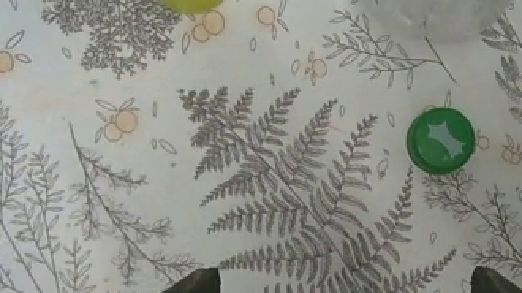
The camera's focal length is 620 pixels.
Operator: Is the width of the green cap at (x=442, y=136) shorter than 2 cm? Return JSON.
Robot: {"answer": false}
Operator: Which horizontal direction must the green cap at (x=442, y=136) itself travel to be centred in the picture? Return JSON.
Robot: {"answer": "left"}
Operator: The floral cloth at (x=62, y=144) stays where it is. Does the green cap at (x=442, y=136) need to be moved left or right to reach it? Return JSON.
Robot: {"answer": "left"}
